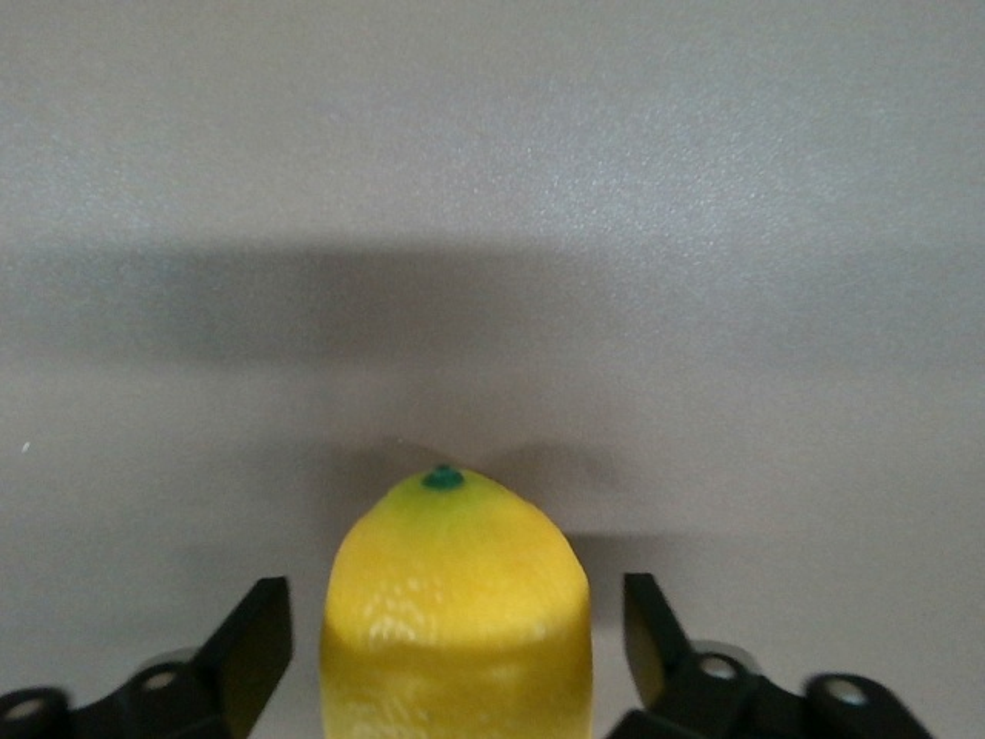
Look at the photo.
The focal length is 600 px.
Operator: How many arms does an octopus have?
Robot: Eight arms
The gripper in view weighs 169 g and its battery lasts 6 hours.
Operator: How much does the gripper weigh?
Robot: The gripper weighs 169 g.
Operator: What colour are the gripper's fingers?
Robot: Black
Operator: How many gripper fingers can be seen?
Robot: Two
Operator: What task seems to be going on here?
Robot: A gripper seems to be picking up or putting down a lemon.
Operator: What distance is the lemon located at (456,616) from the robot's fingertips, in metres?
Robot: Roughly 0.051 m.
